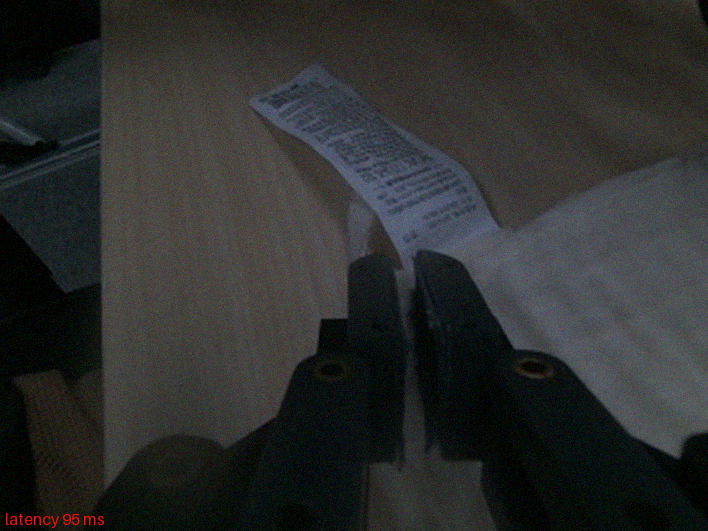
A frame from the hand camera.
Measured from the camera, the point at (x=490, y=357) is 2.9in away.
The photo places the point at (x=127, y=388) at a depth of 4.7in.
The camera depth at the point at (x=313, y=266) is 5.1in.
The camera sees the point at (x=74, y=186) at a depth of 43.4in.
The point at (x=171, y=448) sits 2.2in from the camera.
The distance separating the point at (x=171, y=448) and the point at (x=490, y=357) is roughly 1.8in.
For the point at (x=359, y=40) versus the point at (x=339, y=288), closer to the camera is the point at (x=339, y=288).
